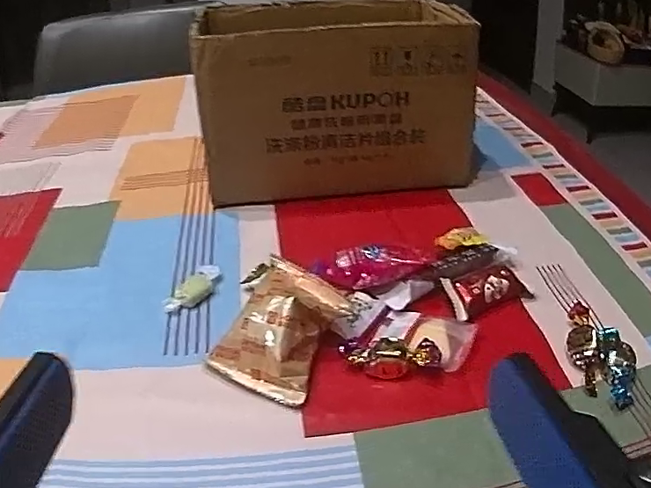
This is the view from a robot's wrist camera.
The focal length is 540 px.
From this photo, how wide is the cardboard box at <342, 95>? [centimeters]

22.6 centimeters.

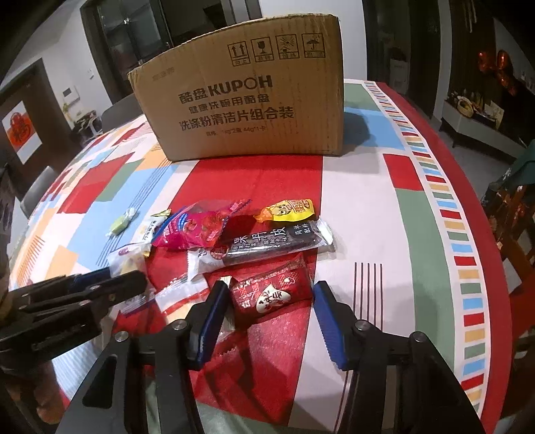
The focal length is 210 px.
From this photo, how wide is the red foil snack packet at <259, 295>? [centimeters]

2.4 centimeters.

